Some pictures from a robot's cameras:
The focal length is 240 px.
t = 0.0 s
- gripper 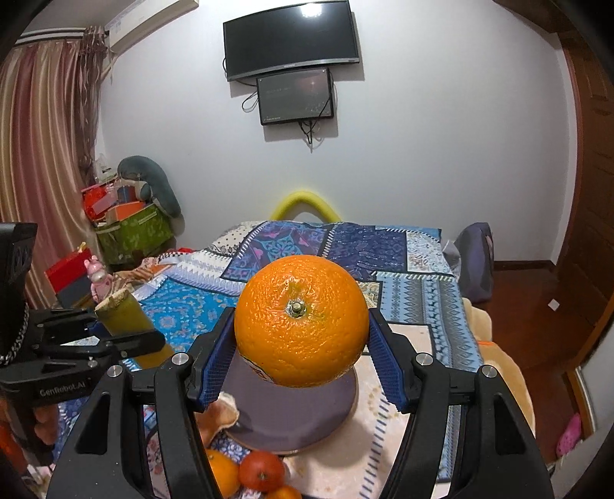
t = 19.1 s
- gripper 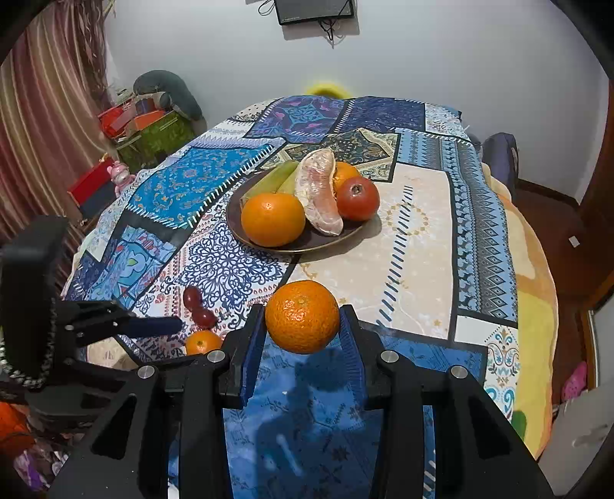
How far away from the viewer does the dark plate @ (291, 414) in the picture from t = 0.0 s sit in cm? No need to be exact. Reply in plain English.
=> 25 centimetres.
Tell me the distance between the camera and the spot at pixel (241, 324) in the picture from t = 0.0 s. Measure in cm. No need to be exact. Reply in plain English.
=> Close to 10 centimetres.
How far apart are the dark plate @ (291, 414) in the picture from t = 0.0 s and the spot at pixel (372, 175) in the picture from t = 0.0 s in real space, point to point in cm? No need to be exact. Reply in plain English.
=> Estimated: 124 centimetres.
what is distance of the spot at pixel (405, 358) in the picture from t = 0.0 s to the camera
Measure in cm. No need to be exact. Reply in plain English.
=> It's about 7 centimetres away.
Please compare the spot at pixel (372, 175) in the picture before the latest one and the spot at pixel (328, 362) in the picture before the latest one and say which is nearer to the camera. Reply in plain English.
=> That would be the spot at pixel (328, 362) in the picture before the latest one.
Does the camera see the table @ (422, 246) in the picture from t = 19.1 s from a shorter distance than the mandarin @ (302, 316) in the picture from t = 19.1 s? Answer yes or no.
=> No.
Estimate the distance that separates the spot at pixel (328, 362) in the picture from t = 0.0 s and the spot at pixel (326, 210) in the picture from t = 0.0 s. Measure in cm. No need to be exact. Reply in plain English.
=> I'd say 131 centimetres.
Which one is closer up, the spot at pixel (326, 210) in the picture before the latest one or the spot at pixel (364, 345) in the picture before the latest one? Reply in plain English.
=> The spot at pixel (364, 345) in the picture before the latest one is the nearer one.
